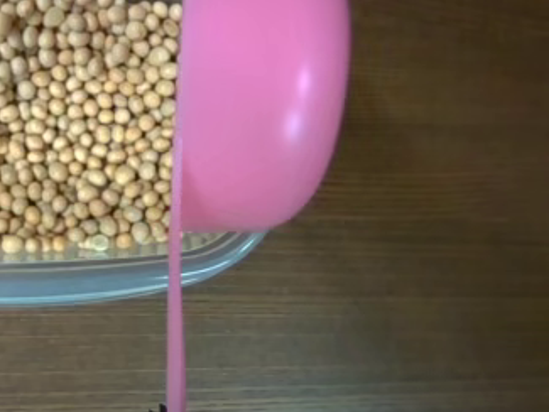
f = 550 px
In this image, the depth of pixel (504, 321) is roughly 12.9 inches.
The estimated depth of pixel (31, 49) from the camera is 7.6 inches.
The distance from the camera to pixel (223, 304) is 10.2 inches.
